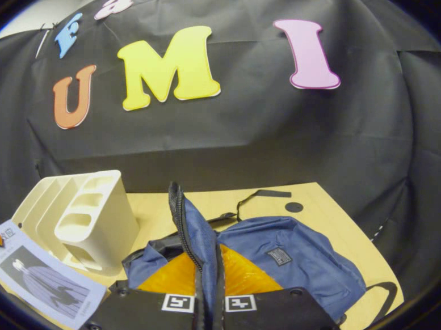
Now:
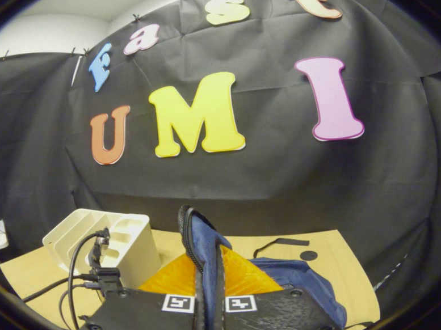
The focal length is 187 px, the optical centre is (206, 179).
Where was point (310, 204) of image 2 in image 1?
[289, 152]
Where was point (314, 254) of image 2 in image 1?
[300, 206]
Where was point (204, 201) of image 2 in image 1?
[178, 151]
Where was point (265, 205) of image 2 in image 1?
[243, 153]
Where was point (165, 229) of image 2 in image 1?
[141, 191]
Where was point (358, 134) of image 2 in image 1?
[335, 85]
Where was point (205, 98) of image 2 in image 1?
[179, 49]
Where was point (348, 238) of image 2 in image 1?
[331, 191]
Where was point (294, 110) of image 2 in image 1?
[271, 60]
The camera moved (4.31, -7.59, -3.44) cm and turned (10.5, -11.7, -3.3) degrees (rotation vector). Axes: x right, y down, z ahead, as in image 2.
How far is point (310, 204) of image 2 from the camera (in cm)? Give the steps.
Match in image 1: (289, 152)
Lens distortion: too large to triangulate
Estimated depth ~ 54.3 cm
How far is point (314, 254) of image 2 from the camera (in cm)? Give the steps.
Match in image 1: (300, 206)
Lens distortion: too large to triangulate
Estimated depth ~ 47.5 cm
